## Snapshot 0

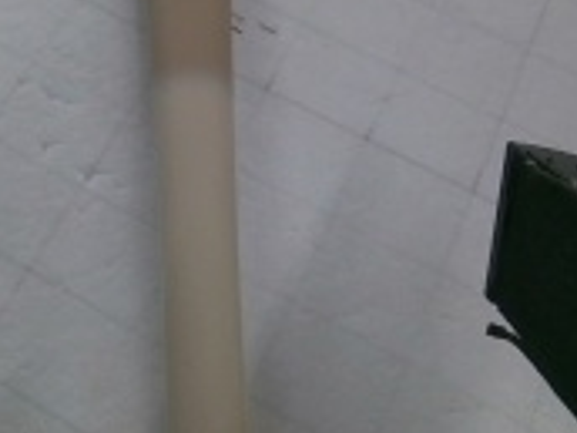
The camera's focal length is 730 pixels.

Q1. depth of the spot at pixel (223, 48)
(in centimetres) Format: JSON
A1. {"value_cm": 15.5}

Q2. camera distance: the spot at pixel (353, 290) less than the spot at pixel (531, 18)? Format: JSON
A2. {"value": true}

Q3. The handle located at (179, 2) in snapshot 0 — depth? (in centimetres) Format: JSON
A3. {"value_cm": 15.3}

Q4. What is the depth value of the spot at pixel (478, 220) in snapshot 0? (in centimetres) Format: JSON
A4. {"value_cm": 15.9}

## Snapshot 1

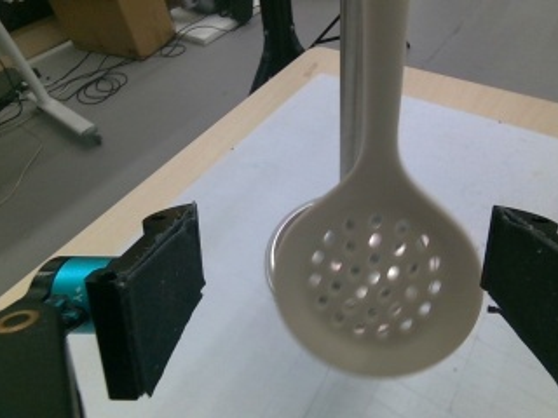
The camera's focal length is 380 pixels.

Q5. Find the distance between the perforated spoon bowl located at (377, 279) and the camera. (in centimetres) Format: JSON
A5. {"value_cm": 16.8}

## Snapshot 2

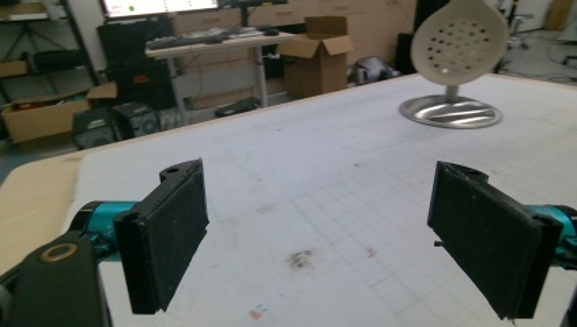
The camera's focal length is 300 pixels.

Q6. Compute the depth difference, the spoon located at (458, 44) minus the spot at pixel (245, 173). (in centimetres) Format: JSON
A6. {"value_cm": 5.6}

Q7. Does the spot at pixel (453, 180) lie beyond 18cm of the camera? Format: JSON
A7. {"value": false}

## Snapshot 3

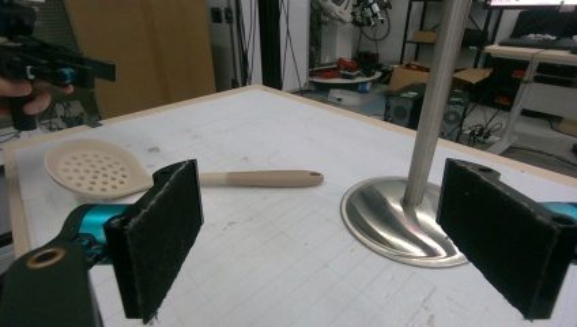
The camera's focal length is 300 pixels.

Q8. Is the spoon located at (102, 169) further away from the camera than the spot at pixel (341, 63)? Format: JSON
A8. {"value": false}

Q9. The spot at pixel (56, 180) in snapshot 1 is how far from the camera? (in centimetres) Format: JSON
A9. {"value_cm": 144.2}

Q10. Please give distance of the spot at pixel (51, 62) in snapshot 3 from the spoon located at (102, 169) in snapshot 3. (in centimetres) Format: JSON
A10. {"value_cm": 13.7}

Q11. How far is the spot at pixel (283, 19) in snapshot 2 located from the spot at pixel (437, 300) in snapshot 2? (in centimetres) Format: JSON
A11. {"value_cm": 267.4}

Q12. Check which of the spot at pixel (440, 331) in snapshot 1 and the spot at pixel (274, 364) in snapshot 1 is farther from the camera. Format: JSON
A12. {"value": "spot at pixel (274, 364) in snapshot 1"}

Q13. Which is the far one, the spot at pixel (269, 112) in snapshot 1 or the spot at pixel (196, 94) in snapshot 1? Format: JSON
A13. {"value": "spot at pixel (196, 94) in snapshot 1"}

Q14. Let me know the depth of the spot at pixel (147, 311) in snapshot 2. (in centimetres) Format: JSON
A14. {"value_cm": 6.8}

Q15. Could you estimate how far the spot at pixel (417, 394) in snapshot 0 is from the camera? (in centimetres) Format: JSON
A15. {"value_cm": 14.4}

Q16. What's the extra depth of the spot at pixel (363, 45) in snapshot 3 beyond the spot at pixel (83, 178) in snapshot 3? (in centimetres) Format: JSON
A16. {"value_cm": 305.6}

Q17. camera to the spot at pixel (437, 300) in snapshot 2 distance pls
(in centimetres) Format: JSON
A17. {"value_cm": 19.2}

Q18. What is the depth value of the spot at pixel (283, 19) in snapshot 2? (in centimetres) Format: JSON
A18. {"value_cm": 251.5}

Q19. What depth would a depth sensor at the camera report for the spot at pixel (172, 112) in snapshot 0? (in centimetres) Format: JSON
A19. {"value_cm": 15.0}

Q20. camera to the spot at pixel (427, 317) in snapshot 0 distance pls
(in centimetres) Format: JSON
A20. {"value_cm": 15.0}

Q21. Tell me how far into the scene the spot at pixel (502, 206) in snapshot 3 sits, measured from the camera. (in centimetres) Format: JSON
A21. {"value_cm": 7.1}

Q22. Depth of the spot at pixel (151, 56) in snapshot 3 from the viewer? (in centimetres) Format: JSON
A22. {"value_cm": 175.8}

